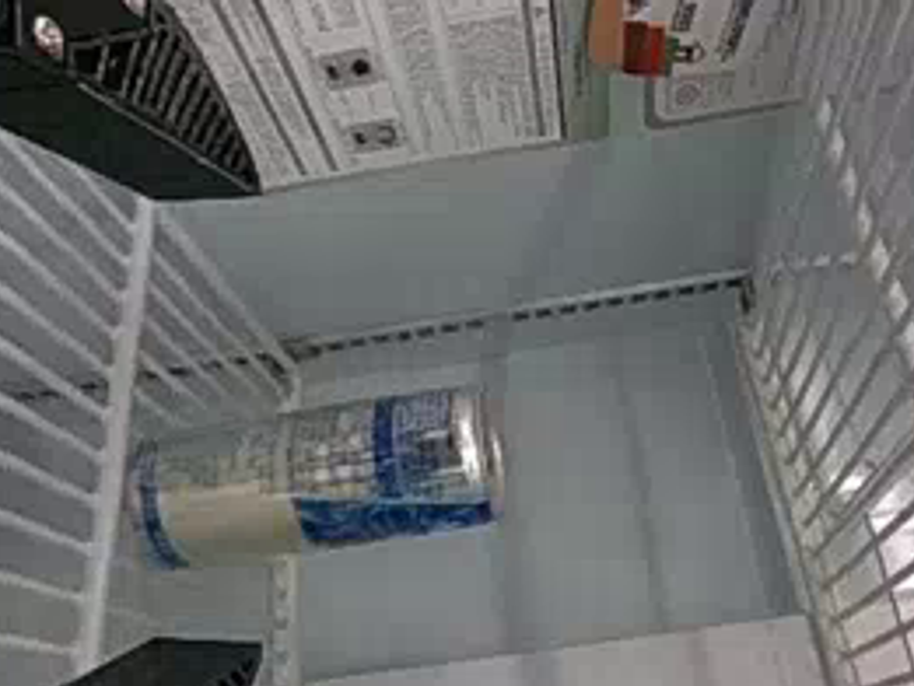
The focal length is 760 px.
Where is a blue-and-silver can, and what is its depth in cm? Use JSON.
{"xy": [323, 474], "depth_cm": 26.3}
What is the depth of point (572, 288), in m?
0.435
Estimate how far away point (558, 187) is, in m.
0.362
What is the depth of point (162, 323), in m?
0.337
